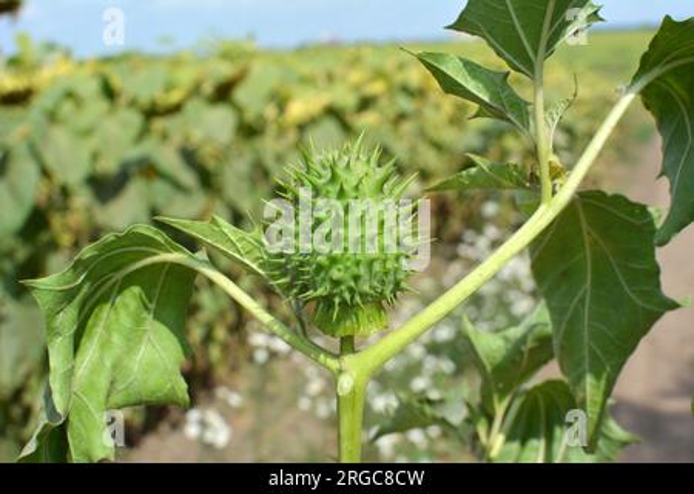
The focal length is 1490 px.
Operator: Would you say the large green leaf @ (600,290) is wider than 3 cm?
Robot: yes
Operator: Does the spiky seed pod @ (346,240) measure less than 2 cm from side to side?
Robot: no
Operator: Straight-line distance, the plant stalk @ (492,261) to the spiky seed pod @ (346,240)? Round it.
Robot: It comes to 4 cm.
